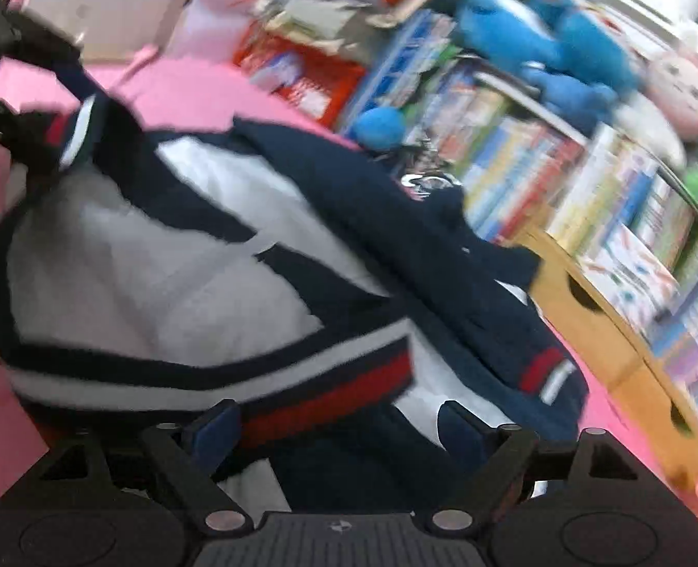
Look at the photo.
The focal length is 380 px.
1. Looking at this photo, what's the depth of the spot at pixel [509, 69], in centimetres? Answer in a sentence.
Seen from the camera, the spot at pixel [509, 69] lies at a depth of 49.6 cm.
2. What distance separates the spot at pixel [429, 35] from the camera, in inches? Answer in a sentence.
The z-distance from the camera to the spot at pixel [429, 35] is 20.5 in.
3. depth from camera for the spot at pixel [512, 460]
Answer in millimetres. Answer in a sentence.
In this image, the depth of the spot at pixel [512, 460] is roughly 73 mm.
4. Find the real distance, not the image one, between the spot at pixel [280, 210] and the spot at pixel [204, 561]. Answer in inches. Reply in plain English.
Straight-line distance, the spot at pixel [280, 210] to the spot at pixel [204, 561]: 10.9 in.
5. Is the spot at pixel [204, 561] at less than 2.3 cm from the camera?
No
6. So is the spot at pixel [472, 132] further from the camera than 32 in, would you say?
No
